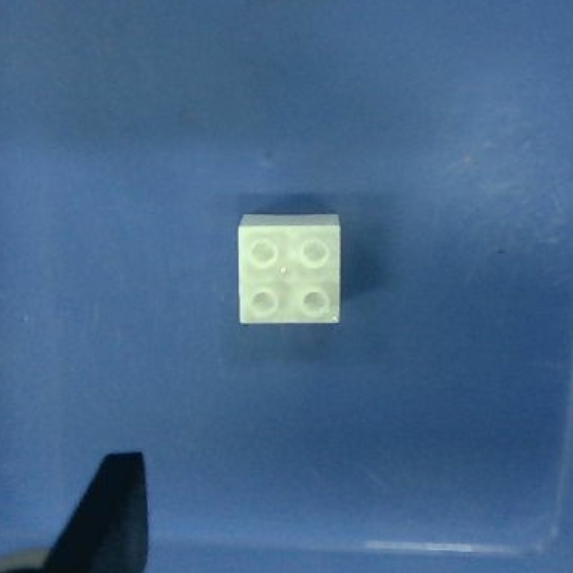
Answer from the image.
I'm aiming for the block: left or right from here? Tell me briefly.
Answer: Left, I think.
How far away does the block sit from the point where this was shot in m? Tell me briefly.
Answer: 0.242 m or so.
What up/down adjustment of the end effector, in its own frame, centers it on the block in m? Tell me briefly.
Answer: Estimate: 0.029 m up.
